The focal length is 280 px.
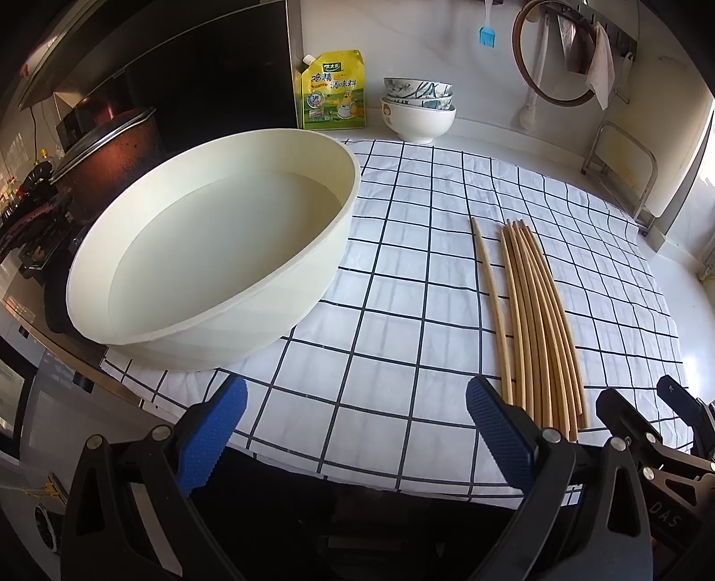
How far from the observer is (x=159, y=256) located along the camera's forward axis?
223mm

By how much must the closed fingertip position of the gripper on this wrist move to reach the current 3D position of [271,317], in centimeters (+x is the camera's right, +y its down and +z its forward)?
(-4.8, -2.5, 2.0)

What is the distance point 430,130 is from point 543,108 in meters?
0.296

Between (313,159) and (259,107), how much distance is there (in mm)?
293

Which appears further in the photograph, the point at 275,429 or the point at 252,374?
the point at 252,374

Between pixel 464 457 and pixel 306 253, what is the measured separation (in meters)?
0.153

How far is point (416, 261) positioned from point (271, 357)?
150 mm

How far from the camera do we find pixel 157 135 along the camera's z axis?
25.9 cm

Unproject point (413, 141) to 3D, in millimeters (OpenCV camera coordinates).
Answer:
(100, -281, 421)

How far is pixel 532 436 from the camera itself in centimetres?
6.2

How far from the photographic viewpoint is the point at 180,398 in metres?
0.163

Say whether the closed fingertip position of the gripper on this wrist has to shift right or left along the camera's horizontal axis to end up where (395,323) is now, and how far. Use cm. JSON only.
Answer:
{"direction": "right", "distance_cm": 2.9}

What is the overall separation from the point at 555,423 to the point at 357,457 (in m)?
0.143

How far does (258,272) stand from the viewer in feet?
0.667

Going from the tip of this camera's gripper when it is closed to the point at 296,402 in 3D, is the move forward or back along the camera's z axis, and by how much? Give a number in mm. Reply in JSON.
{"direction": "forward", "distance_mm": 36}

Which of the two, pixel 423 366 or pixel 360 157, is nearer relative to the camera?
pixel 423 366

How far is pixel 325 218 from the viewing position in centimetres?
24.3

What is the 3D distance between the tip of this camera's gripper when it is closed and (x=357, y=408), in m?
0.049

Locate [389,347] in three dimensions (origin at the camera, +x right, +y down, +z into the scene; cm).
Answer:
(2.3, 3.4, 19.2)

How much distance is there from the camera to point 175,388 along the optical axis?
16.7cm

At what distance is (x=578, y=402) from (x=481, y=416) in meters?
0.145

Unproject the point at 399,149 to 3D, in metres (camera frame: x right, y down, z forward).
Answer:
(0.066, -0.230, 0.372)

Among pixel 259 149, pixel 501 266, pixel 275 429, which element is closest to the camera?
pixel 275 429

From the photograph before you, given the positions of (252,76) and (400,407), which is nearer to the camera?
(400,407)

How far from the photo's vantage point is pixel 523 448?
60 millimetres

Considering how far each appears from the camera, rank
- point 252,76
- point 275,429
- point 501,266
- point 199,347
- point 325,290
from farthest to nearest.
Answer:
point 252,76, point 501,266, point 325,290, point 275,429, point 199,347

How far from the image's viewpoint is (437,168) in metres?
0.350
